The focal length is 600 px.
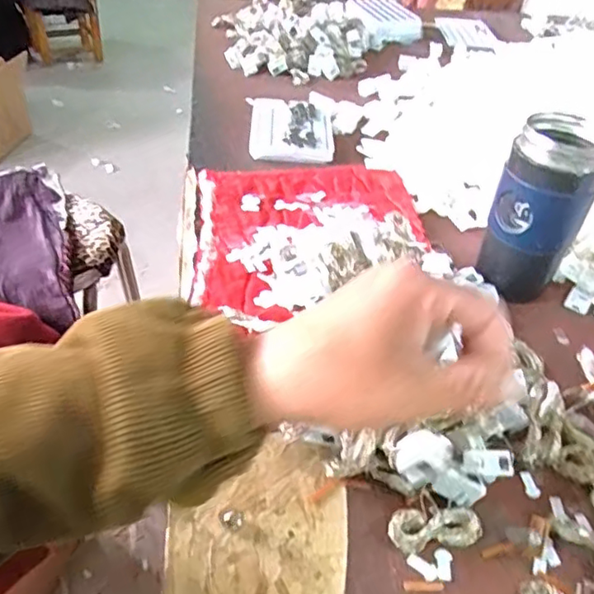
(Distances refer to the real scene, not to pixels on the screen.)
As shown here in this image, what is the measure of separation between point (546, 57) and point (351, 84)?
0.34m

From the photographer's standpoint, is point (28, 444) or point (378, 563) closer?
point (28, 444)

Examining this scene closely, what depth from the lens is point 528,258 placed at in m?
0.49

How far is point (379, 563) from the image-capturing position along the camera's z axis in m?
0.34

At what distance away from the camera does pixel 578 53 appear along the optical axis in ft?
3.26

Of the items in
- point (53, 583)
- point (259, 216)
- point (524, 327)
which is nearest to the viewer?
point (524, 327)

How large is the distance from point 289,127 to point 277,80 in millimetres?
193

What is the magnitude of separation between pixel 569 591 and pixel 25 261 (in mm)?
801

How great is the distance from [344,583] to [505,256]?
0.984ft

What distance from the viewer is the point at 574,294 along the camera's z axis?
0.53 m

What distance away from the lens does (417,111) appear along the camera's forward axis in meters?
0.79

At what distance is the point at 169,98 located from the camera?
2.41 meters

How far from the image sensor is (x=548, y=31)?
3.542 ft

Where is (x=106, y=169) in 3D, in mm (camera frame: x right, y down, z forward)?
(-653, -435, 2039)

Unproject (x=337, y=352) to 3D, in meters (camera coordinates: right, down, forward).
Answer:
(0.016, 0.022, 0.238)

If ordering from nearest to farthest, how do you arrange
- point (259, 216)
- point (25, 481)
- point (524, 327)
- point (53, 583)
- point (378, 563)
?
point (25, 481), point (378, 563), point (524, 327), point (259, 216), point (53, 583)

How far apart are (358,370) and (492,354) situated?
6.4cm

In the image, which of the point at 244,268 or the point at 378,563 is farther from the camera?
the point at 244,268

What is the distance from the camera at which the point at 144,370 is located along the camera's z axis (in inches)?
9.44

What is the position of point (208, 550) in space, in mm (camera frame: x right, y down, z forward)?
(-49, 141, 333)

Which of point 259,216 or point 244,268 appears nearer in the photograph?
point 244,268

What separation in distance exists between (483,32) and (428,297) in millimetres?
967

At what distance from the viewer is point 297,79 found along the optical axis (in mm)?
867
